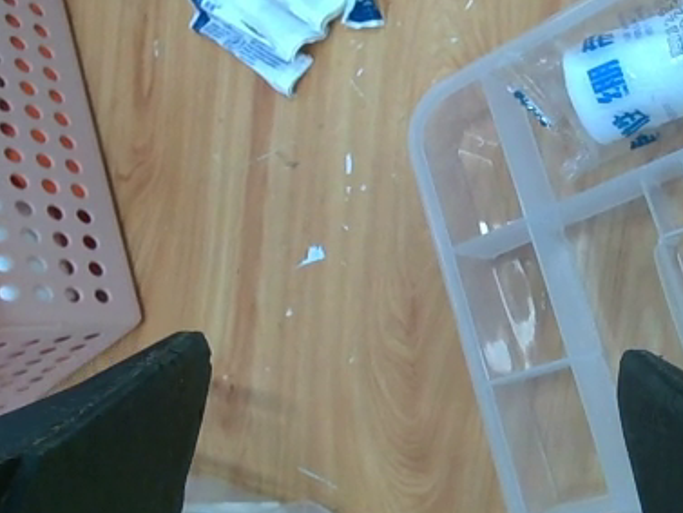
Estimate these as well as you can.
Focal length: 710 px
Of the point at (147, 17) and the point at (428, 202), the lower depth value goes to the point at (428, 202).
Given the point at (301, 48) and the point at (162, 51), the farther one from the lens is the point at (162, 51).
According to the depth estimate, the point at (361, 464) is 29 centimeters from the camera.
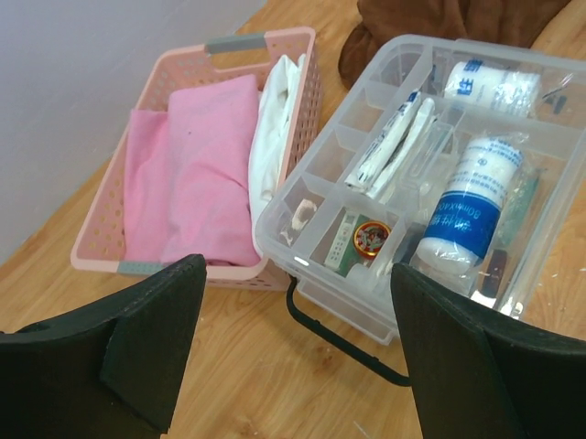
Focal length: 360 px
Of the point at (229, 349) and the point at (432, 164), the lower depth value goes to the point at (432, 164).
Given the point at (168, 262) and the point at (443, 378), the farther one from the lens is the point at (168, 262).
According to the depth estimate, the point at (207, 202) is 32 centimeters from the camera.
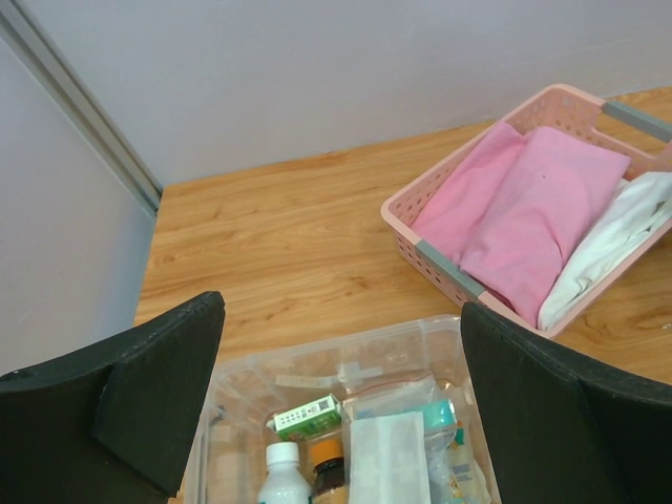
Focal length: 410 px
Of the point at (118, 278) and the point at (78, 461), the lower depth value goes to the point at (78, 461).
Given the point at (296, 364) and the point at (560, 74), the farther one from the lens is the point at (560, 74).
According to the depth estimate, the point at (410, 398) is 35 centimeters from the camera.
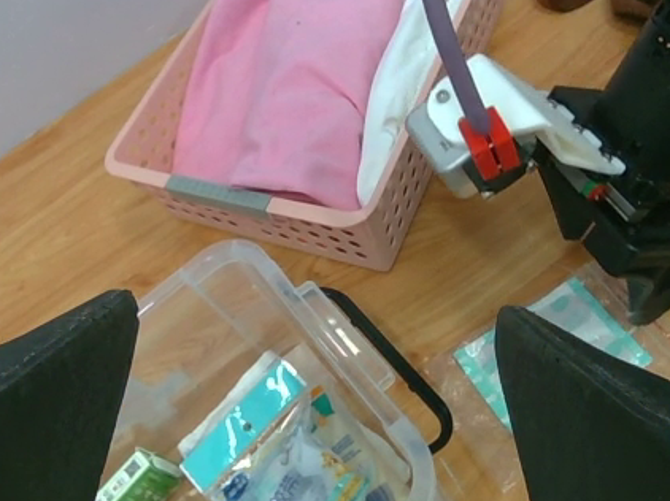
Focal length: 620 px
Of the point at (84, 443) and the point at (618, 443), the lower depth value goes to the point at (618, 443).
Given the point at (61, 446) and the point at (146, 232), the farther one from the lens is the point at (146, 232).
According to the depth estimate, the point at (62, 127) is 60 centimeters from the camera.
